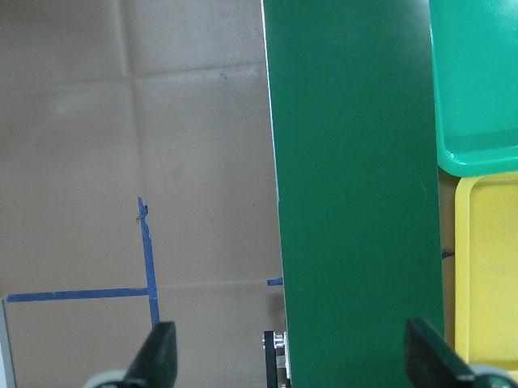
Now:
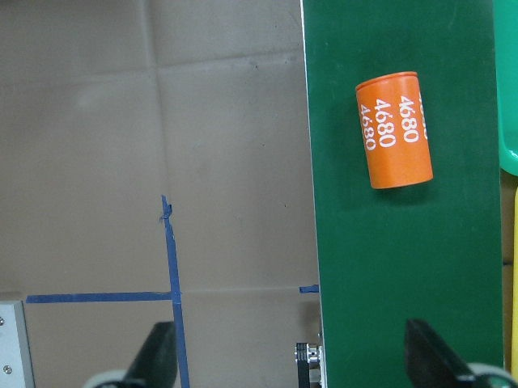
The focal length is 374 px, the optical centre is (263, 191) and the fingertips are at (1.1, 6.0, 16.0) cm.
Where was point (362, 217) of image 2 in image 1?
[321, 215]
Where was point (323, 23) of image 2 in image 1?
[283, 44]
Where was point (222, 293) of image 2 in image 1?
[196, 287]
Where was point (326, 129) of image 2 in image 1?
[288, 136]
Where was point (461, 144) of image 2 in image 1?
[406, 153]
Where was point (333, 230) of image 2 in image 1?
[295, 227]
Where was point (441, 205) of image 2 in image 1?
[390, 206]
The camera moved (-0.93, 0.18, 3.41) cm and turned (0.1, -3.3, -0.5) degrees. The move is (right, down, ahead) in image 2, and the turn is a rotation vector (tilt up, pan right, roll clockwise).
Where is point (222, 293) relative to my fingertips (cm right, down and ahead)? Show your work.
In image 1: (196, 287)
Lens distortion: small
Without the rotation = (196, 287) rotated by (-0.1, 3.3, 0.5) degrees = (217, 286)
Parallax in y = 286 - 293 = -7 px, too small to triangulate
Estimated depth: about 41.1 cm
Right of the camera = (x - centre x) * depth / focal length = (222 - 263) * 41.1 / 374 = -4.5 cm
Down from the camera = (y - centre y) * depth / focal length = (293 - 191) * 41.1 / 374 = 11.2 cm
Offset = (right, down, depth) - fingertips = (-4.5, 11.2, 41.1) - (1.1, 6.0, 16.0) = (-5.6, 5.2, 25.1) cm
Between the fingers? no
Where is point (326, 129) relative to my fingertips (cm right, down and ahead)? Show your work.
In image 1: (288, 136)
Lens distortion: small
Without the rotation = (288, 136) rotated by (-0.1, 3.3, 0.5) degrees = (310, 137)
Parallax in x = 310 - 326 = -16 px
Pixels from centre = 310 - 263 = 47 px
Depth = (focal length * move right - pixels from centre * move ahead) / parallax = (374 * (-0.93) - 47 * 3.41) / (-16) = (-347.82 - 160.27) / (-16) = -508.09 / (-16) = 31.8 cm
Right of the camera = (x - centre x) * depth / focal length = (326 - 263) * 31.8 / 374 = 5.4 cm
Down from the camera = (y - centre y) * depth / focal length = (129 - 191) * 31.8 / 374 = -5.3 cm
Offset = (right, down, depth) - fingertips = (5.4, -5.3, 31.8) - (1.1, 6.0, 16.0) = (4.3, -11.3, 15.8) cm
Between the fingers? no
